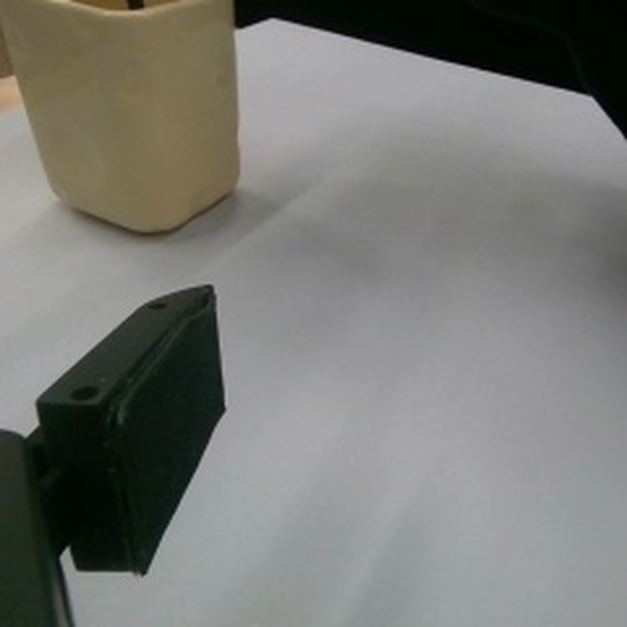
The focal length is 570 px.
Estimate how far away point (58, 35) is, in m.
0.237
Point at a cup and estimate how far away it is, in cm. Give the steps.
Pixel: (121, 111)
Endpoints: (30, 116), (236, 116)
Apparent size = 236 - 30 = 206 px
Physical size: about 9.7 cm
Distance = focal length * physical size / apparent size = 570 * 9.7 / 206 = 26.8 cm
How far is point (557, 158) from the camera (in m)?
0.421
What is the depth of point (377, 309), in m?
0.275
